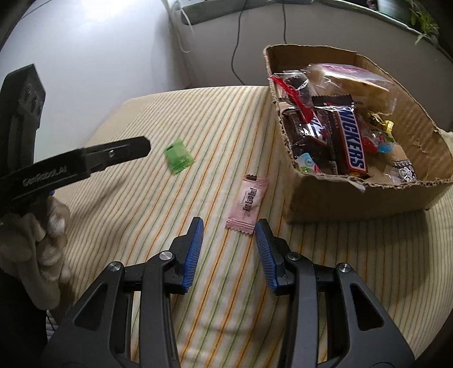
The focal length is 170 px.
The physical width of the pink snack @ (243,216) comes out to two centimetres.
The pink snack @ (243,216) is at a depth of thirteen centimetres.
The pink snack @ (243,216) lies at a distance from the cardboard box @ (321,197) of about seven centimetres.
